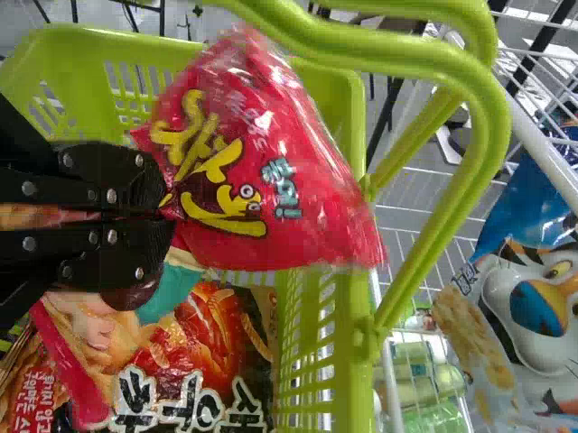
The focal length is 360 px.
- sensor-to-surface at [500, 292] distance: 36 centimeters
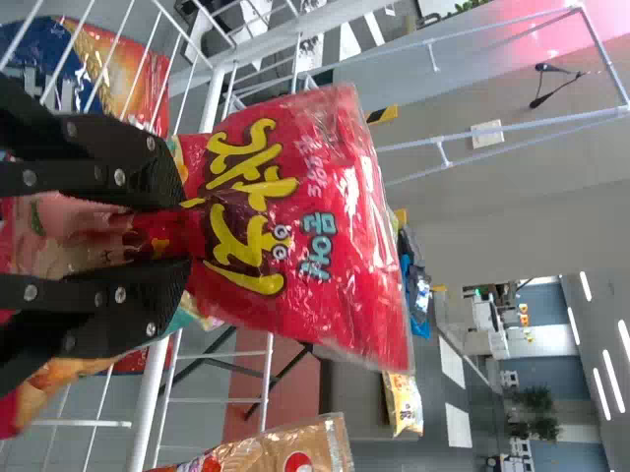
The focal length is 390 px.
- sensor-to-red bag at [295, 216] distance: 16 centimeters
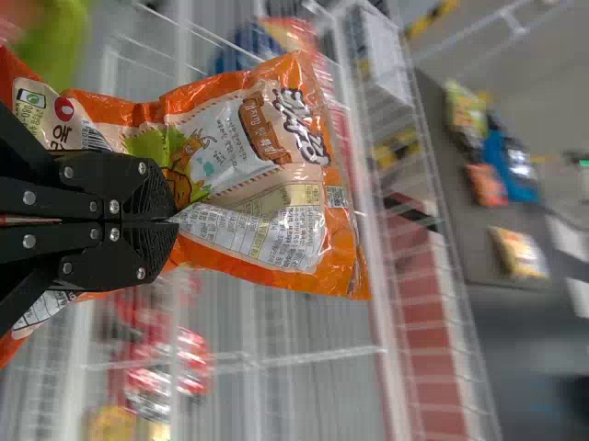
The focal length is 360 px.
- sensor-to-snack bag at [267, 175] distance: 19 centimeters
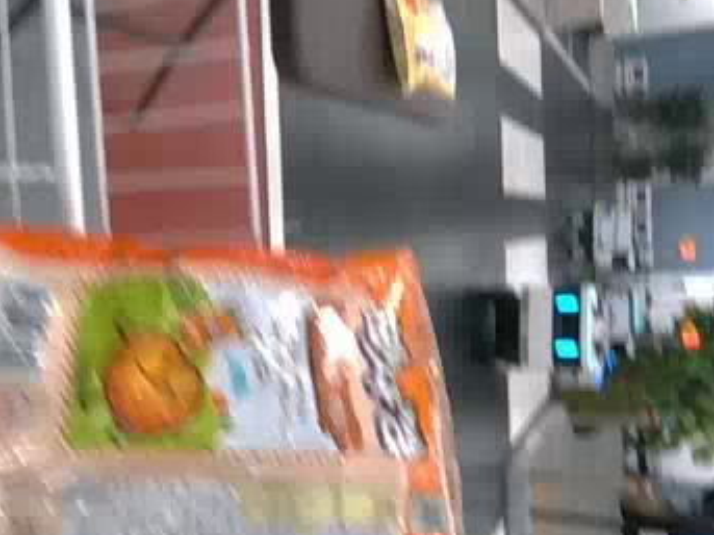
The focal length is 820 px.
- sensor-to-surface at [48, 369] distance: 25 centimeters
